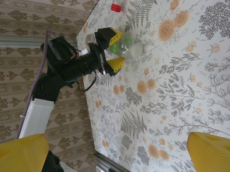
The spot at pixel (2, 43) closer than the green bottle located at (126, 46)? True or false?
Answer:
False
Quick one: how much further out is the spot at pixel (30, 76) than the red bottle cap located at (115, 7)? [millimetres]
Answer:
342 mm
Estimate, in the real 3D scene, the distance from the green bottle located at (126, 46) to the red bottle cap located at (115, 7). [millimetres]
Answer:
126 mm
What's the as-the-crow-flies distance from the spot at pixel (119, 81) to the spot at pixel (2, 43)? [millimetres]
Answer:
666 mm
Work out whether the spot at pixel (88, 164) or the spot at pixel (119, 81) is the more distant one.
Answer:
The spot at pixel (88, 164)
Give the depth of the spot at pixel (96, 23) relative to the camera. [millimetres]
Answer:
624 mm
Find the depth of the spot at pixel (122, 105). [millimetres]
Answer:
529 mm
